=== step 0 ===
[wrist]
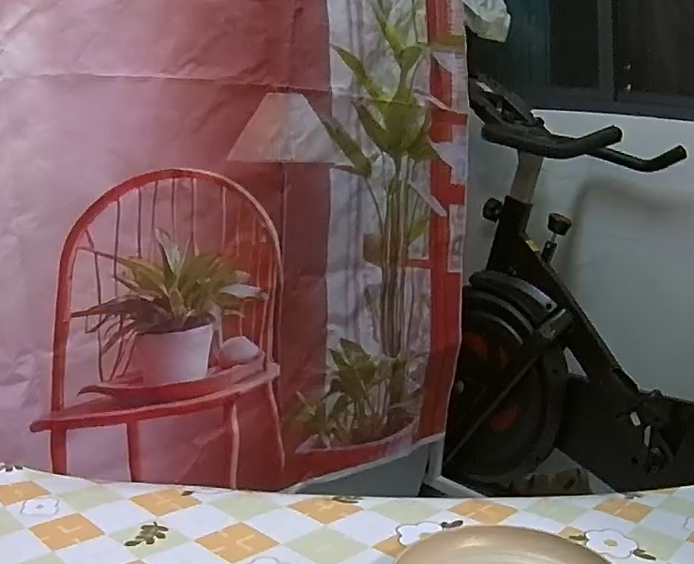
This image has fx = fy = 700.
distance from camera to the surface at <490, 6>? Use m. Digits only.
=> 1.88
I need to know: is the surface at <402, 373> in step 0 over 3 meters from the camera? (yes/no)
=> No
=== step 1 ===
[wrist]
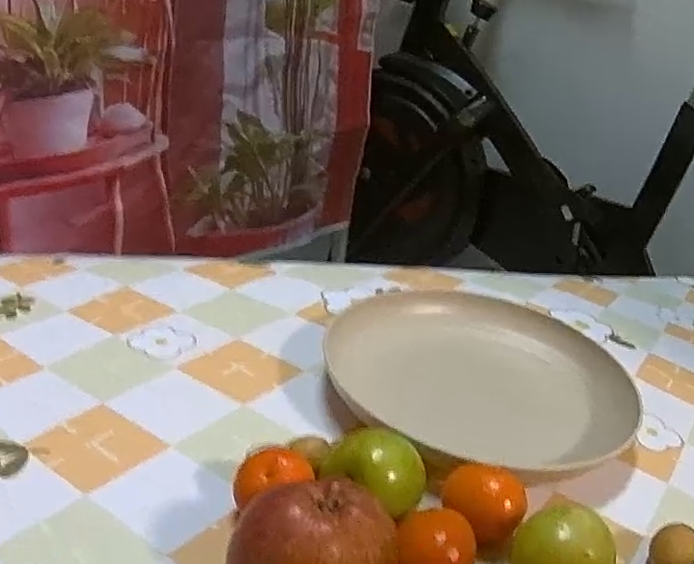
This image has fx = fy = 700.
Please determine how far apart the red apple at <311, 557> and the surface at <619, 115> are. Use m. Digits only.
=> 1.48
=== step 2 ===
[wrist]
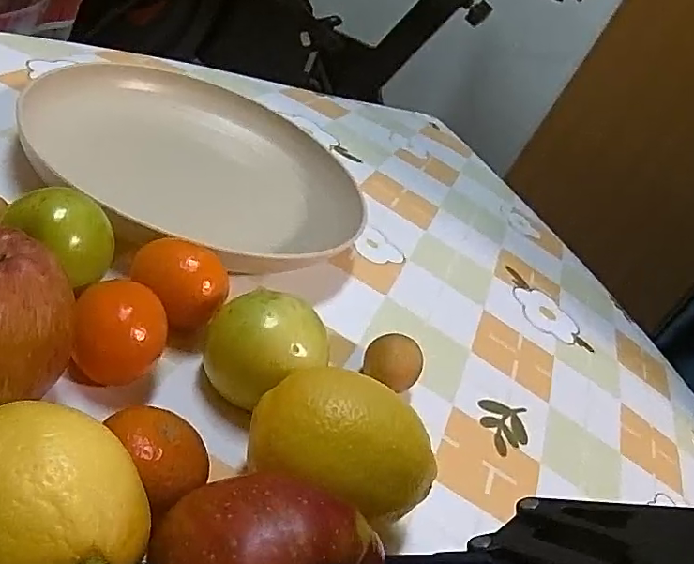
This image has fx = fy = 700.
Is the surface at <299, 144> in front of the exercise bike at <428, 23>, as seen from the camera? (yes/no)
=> Yes
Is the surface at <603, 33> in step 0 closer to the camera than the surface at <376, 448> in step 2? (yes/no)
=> No
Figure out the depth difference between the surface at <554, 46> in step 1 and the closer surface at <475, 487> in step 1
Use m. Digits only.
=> 1.23
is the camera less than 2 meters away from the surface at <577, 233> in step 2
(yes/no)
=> Yes
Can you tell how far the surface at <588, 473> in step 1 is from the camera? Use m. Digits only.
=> 0.37
